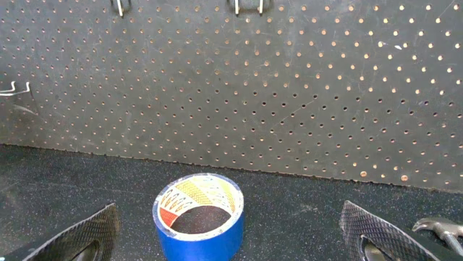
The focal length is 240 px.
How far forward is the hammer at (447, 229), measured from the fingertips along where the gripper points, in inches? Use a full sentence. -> Along the tool axis, the hammer at (447, 229) sits beyond the tool tip by 4.0 inches.
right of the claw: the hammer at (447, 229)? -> yes
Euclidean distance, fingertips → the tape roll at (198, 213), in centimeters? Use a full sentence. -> The straight-line distance between the gripper tips and the tape roll at (198, 213) is 20.6 centimeters.
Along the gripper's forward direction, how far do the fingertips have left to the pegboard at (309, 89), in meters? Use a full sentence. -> Measured along the approach axis, the fingertips are short of the pegboard at (309, 89) by 0.215 meters.
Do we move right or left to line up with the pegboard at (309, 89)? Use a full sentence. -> With the gripper as reference, the pegboard at (309, 89) sits to the right.
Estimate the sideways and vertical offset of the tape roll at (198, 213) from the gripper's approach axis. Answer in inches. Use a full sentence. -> In the gripper's own frame, pointing the fingers straight at the tape roll at (198, 213) calls for a shift of 1.6 inches left and 5.9 inches down.
